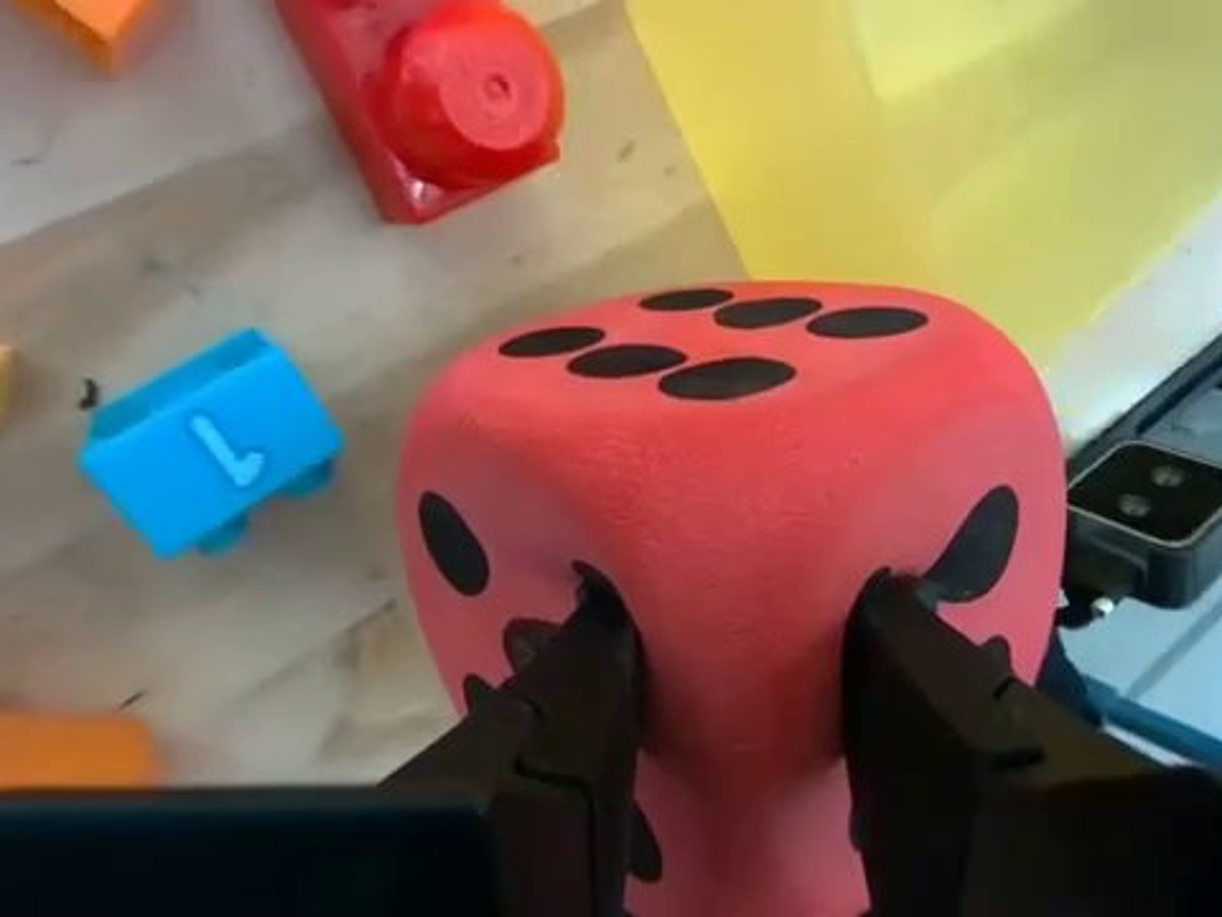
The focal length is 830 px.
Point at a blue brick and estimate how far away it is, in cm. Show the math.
Location: (212, 459)
Opposite edges: (115, 507), (308, 383)
Apparent span = √((308 − 115)² + (507 − 383)²) = 229 px
True span ≈ 3.3 cm
Distance = focal length × true span ÷ apparent span = 830 × 3.3 ÷ 229 = 12.0 cm
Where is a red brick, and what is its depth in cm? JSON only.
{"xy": [441, 105], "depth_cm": 12.3}
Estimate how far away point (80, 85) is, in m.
0.130
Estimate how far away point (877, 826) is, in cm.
7.9
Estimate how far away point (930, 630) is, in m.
0.086
